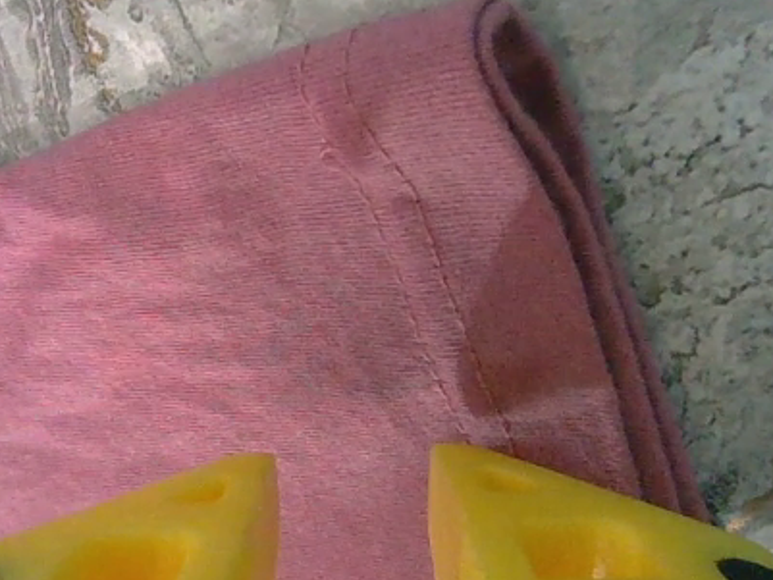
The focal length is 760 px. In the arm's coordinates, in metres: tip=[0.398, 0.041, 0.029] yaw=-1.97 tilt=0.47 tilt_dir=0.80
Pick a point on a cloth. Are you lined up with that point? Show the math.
Cloth: at (332, 261)
Where the gripper would land: (383, 443)
Offset right in the image ≈ -0.006 m
Offset up in the image ≈ 0.027 m
Image right, in the arm's axes = (cos(yaw), sin(yaw)) = (cos(-1.97), sin(-1.97)) = (-0.389, -0.921)
Image up, in the arm's axes = (-sin(yaw), cos(yaw)) = (0.921, -0.389)
Move = offset right × image right + offset up × image up = -0.006 × (-0.389, -0.921) + 0.027 × (0.921, -0.389) = (0.027, -0.005) m
Target = tip + move = (0.398, 0.041) + (0.027, -0.005) = (0.425, 0.036) m
Length of the move = √(0.027² + (-0.005)²) = 0.027 m
Lined up (within 0.02 m)? 0.027 ≥ 0.02, so no
